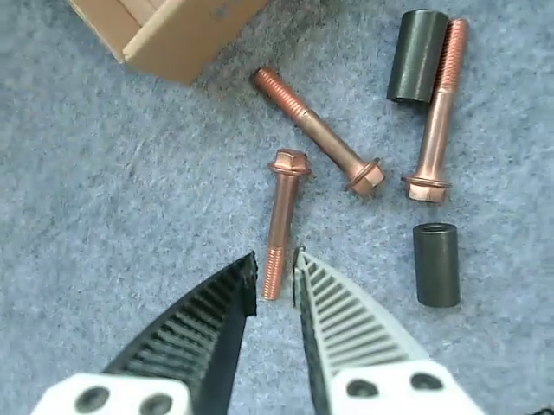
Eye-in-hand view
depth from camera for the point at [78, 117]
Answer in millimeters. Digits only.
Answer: 210
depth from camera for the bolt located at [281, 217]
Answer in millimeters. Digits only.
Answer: 186
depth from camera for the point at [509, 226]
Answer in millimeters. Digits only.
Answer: 169
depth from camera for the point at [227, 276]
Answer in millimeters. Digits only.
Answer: 116
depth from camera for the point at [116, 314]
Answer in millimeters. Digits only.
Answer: 222
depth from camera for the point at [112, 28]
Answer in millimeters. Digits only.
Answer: 156
